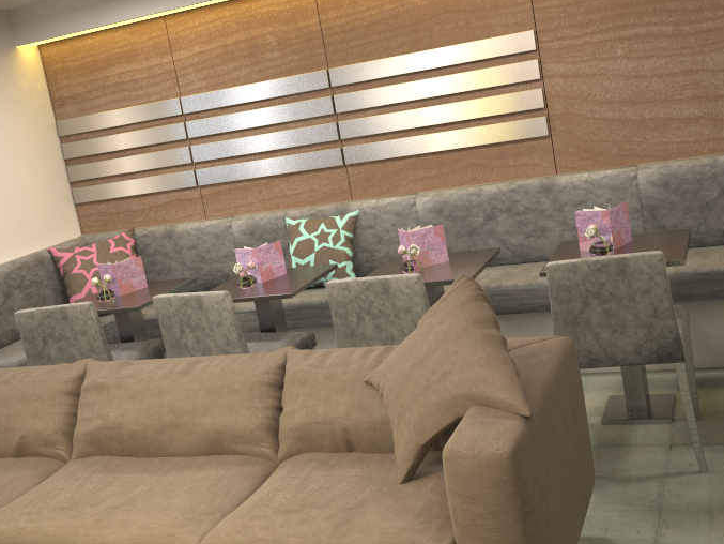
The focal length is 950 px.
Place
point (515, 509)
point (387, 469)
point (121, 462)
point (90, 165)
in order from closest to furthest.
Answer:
point (515, 509), point (387, 469), point (121, 462), point (90, 165)

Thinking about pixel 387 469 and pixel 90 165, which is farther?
pixel 90 165

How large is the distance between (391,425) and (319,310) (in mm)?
2007

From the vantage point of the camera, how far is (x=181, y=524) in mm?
2557

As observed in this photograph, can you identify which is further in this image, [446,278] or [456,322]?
[446,278]

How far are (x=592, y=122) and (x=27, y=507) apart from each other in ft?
9.77

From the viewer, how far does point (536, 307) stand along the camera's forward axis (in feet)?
13.7

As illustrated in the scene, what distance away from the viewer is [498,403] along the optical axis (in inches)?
90.8

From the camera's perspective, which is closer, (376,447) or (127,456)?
(376,447)

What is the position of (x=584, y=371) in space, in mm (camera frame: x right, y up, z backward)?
(996, -442, -4282)

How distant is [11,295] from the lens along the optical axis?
484cm

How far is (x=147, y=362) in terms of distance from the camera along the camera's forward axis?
3334mm

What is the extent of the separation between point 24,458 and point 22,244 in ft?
7.25

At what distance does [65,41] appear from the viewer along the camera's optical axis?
5.35m

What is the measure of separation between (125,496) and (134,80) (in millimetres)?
3079

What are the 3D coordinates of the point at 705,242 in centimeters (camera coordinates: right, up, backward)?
(152, 13, -423)

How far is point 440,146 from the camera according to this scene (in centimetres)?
471

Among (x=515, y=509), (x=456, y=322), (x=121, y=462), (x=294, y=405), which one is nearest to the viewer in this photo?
(x=515, y=509)

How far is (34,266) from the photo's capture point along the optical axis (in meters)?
5.02

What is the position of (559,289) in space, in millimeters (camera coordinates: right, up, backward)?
(654, -57, -3149)

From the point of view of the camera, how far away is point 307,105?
4.91 metres

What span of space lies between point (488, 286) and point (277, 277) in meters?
0.94

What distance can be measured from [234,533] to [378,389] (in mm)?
557
